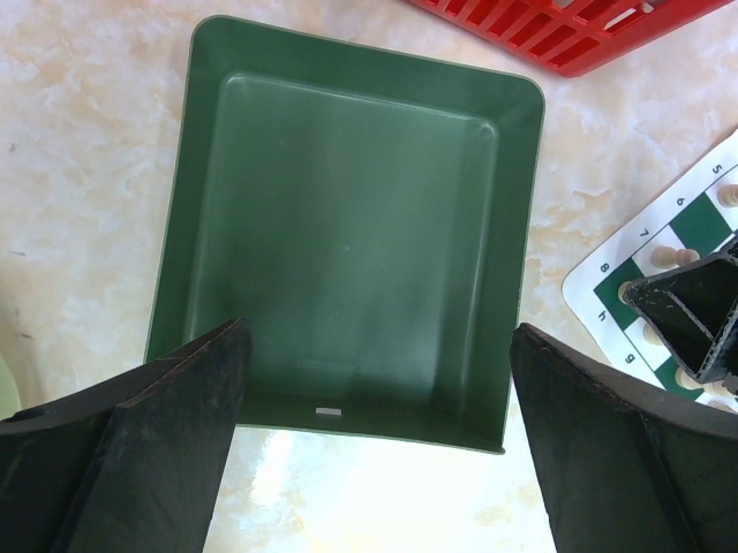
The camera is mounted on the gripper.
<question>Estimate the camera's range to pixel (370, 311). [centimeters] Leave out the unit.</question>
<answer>28.5</answer>
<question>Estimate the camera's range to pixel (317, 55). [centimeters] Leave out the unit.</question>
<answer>24.3</answer>
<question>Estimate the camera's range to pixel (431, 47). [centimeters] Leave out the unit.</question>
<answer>29.0</answer>
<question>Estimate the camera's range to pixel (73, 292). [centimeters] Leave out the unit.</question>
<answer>26.3</answer>
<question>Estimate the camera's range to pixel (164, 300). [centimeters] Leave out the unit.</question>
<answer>22.4</answer>
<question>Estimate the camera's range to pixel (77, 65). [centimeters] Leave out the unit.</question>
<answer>26.3</answer>
